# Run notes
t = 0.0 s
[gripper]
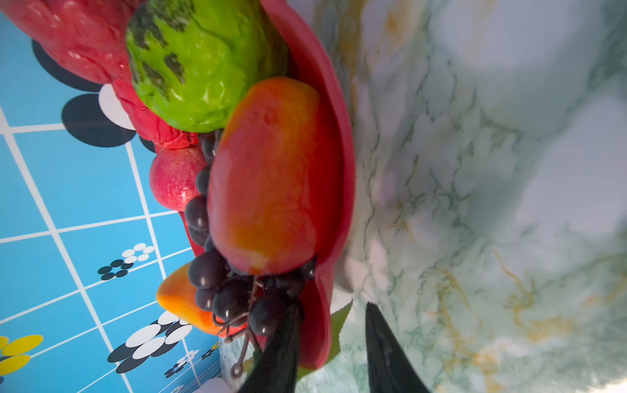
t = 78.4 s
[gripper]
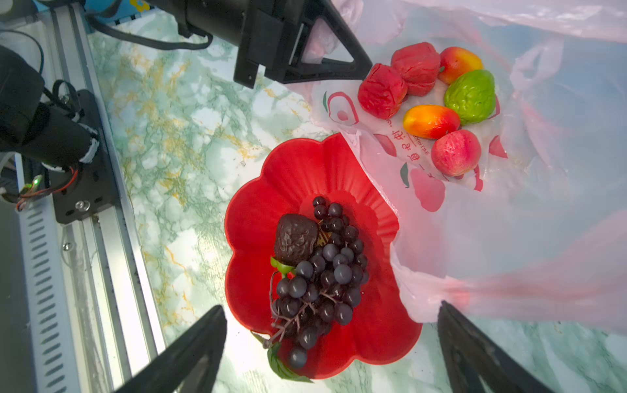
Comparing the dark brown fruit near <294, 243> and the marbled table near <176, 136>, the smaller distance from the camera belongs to the dark brown fruit.
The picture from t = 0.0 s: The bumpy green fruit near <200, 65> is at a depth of 8.4 cm.
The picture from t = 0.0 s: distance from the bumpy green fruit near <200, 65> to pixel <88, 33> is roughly 6.2 cm
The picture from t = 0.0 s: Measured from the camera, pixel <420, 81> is 8.9 cm away.
